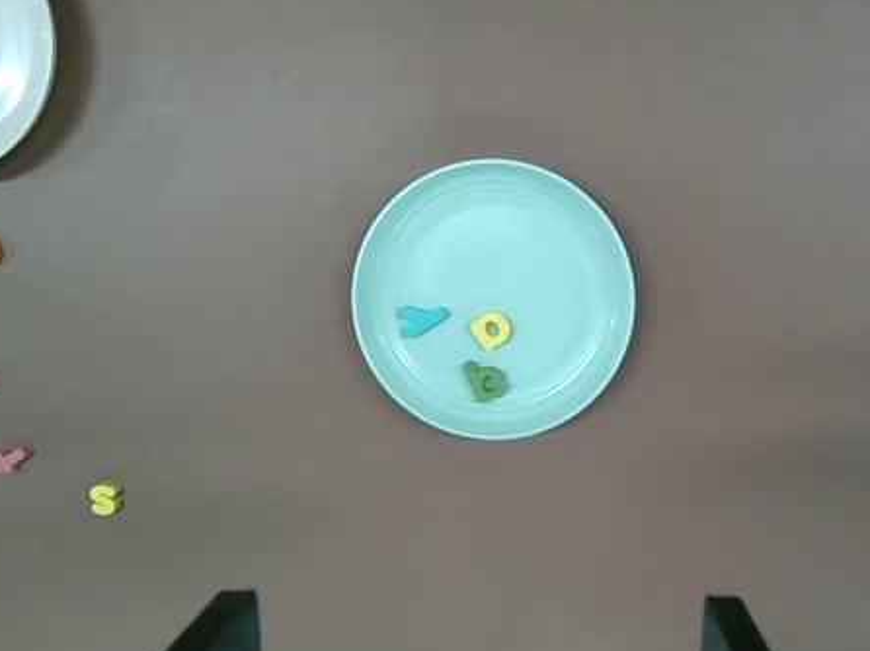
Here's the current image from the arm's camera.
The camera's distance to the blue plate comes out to 21.2 inches.
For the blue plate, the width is 7.8 inches.
